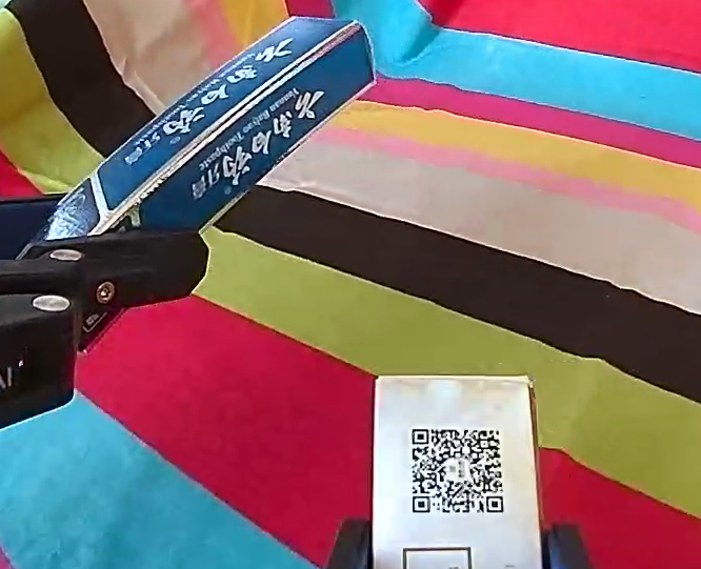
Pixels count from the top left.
[request] Q: distance between the surface at (419,526) and the surface at (194,145)?
[reply] 4 in.
[request] distance from camera to the surface at (294,102)?
[reply] 7 in.
[request] Along the viewing direction, how far away is the surface at (419,526)?
[reply] 4 in.
[request] Please identify which of the surface at (664,424) and the surface at (408,491) is nearest the camera.
[reply] The surface at (408,491).
[request] Which lies at the greater depth: the surface at (58,74) or the surface at (194,145)?
[reply] The surface at (58,74).
[request] Depth estimate for the surface at (141,456), please.
[reply] 9 in.
